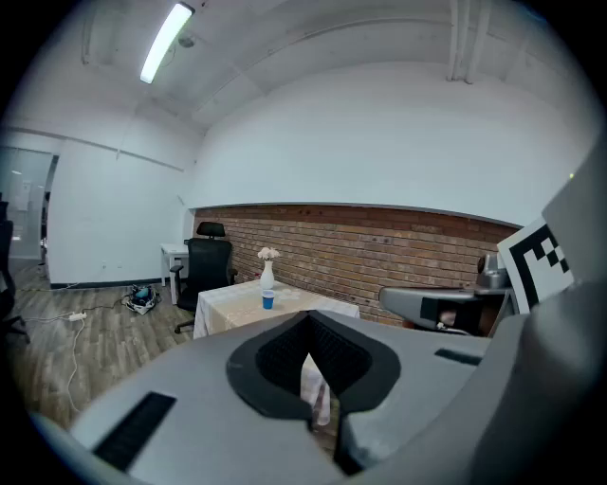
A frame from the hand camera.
farther item, pixel <200, 329> vs pixel <302, 203>: pixel <302, 203>
farther item, pixel <244, 166> vs pixel <376, 202>: pixel <244, 166>
farther item, pixel <411, 315> vs pixel <219, 226>: pixel <219, 226>
